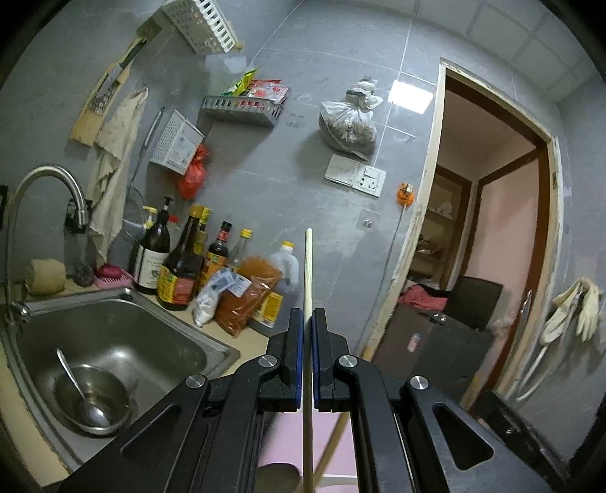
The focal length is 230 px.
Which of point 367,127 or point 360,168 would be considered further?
point 360,168

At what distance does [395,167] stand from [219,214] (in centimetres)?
57.6

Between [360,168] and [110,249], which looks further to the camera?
[360,168]

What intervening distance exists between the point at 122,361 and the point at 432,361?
125.6cm

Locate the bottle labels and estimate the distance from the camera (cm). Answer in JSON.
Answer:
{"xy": [178, 286], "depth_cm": 49.8}

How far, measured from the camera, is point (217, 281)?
548 millimetres

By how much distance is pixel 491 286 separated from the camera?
104.2cm

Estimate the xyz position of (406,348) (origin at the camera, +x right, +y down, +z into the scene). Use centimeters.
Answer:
(55.8, 50.5, 110.9)

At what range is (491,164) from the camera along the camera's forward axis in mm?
1387

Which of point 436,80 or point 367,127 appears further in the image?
point 436,80

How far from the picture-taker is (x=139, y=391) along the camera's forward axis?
0.348 metres

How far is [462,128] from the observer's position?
1397mm

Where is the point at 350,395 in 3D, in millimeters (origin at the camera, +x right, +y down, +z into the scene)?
(15, 45, 65)

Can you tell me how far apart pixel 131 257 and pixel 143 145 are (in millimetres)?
323

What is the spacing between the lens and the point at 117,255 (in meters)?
0.492

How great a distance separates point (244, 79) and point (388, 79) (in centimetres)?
51.7

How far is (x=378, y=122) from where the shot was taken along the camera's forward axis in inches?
25.28

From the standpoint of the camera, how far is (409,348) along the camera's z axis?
1.089 m
